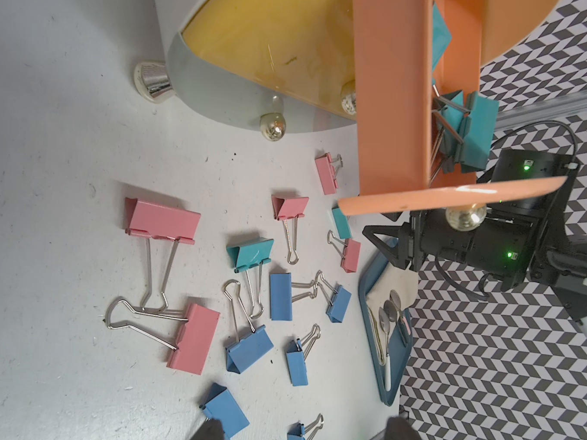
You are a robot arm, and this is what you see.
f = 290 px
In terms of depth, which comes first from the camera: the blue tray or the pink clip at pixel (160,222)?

pink clip

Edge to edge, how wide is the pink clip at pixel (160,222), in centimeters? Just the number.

2.5

